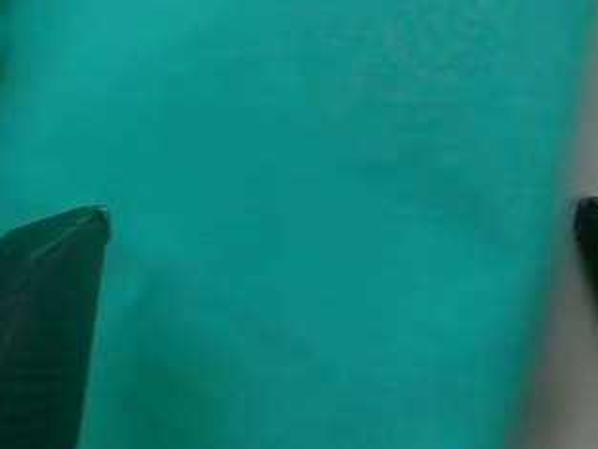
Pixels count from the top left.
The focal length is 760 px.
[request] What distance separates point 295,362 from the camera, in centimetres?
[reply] 9.9 centimetres.
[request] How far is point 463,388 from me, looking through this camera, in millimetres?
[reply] 94 millimetres.
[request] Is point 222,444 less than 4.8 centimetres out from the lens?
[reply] No.
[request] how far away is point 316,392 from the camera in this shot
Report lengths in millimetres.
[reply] 97 millimetres.
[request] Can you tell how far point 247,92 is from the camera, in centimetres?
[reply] 11.3 centimetres.
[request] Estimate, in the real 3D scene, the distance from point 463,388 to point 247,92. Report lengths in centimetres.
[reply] 5.2 centimetres.
